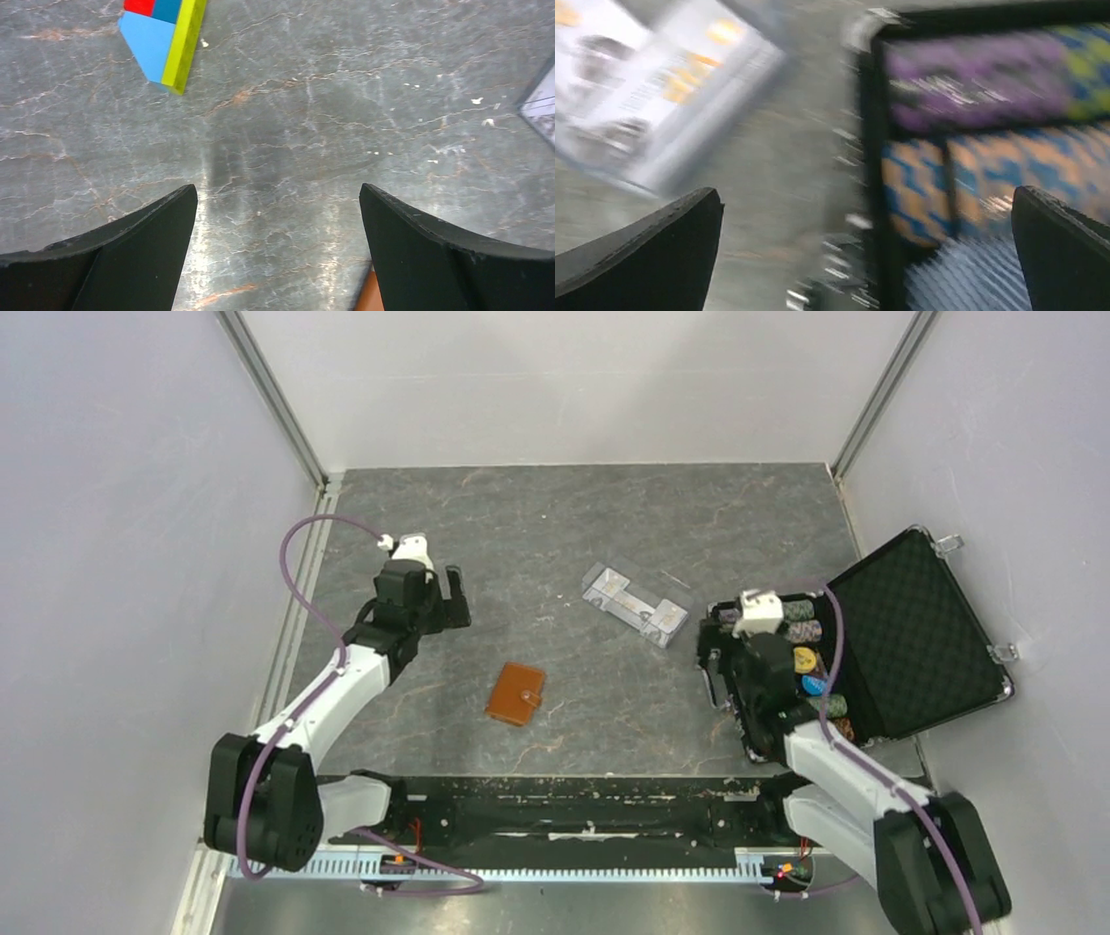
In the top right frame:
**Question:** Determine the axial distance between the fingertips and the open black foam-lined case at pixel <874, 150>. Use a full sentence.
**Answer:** Projected onto the approach axis, the distance from the fingertips to the open black foam-lined case at pixel <874, 150> comes to 1.3 in.

